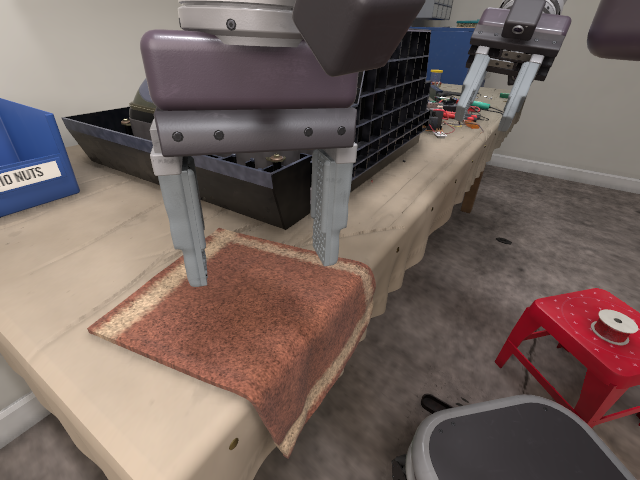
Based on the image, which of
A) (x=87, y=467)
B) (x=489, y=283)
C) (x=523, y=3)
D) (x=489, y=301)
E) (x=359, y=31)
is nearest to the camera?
(x=359, y=31)

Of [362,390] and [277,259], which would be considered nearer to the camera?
[277,259]

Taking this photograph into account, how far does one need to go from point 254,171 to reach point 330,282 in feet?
0.547

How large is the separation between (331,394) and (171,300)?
813 mm

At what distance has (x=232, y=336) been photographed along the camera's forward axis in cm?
29.4

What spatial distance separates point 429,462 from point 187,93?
29.13 inches

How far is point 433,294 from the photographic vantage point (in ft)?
4.613

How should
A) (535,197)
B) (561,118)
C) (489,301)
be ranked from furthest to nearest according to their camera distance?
(561,118) > (535,197) > (489,301)

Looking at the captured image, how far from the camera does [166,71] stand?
0.134 m

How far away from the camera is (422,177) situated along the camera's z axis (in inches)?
25.25

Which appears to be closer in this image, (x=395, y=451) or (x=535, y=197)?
(x=395, y=451)

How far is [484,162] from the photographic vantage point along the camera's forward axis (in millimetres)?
1051

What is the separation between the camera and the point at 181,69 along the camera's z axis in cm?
13.5

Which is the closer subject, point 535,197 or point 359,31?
point 359,31

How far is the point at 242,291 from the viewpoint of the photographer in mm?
345

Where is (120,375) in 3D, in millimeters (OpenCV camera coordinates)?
(-159, 108, 264)

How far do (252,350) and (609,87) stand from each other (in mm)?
3019

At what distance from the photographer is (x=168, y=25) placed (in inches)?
35.05

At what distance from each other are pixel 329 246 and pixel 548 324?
95.6cm

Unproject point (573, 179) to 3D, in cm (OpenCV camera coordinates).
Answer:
(195.7, -46.7, 255.3)

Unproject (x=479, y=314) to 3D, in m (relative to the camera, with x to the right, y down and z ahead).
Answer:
(0.633, 0.296, 1.312)

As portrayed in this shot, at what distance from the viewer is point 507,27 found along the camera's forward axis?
0.368m

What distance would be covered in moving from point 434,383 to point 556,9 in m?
0.985
